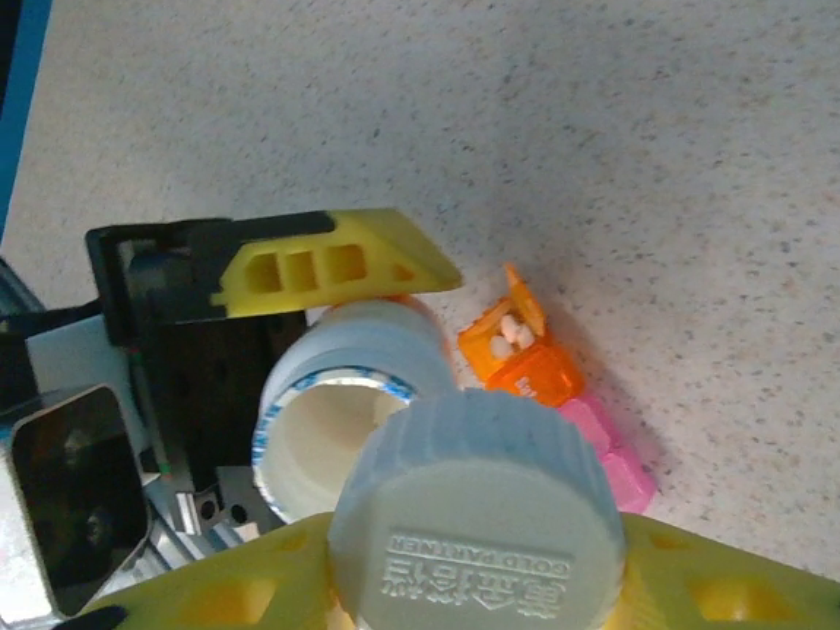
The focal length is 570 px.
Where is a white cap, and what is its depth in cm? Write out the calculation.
Pixel: (475, 538)
Edge pixels: (330, 531), (621, 531)
Size in pixels = 621 - 330 = 291 px
Physical size: about 3.9 cm
Depth = focal length * physical size / size in pixels = 570 * 3.9 / 291 = 7.6 cm
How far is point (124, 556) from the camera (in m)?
0.132
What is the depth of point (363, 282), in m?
0.154
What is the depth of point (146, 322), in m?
0.160
